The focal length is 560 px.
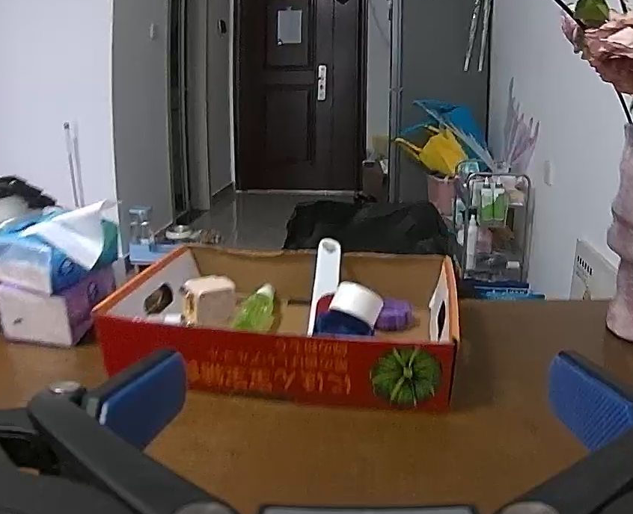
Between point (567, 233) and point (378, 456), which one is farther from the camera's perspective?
point (567, 233)

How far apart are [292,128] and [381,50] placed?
1.032 m

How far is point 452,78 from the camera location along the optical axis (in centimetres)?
291.2

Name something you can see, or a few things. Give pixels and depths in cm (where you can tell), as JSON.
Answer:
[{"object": "white cap", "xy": [357, 301], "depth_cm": 49.3}, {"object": "purple lid", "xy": [396, 312]}, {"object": "small cream block", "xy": [206, 299], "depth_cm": 51.5}, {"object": "green bottle", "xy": [255, 308], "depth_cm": 62.6}, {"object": "white upright stick", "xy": [324, 285]}]

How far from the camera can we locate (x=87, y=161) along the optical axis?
2.781m

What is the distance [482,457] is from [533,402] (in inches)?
3.84

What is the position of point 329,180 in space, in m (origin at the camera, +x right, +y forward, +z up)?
(0.113, 4.910, 0.676)

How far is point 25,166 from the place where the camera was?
281.2cm

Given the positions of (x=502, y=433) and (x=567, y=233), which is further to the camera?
(x=567, y=233)

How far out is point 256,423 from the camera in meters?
0.450

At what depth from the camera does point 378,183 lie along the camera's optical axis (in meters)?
4.349

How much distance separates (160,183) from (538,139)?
2388 millimetres

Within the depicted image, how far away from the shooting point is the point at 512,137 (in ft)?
7.730

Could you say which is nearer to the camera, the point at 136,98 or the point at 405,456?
the point at 405,456

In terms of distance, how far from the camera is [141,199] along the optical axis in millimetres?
3161

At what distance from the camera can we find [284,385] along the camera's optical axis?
47.2 cm

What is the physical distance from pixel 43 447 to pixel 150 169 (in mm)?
3377

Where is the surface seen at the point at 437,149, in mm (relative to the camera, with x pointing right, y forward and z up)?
(586, 2642, 526)
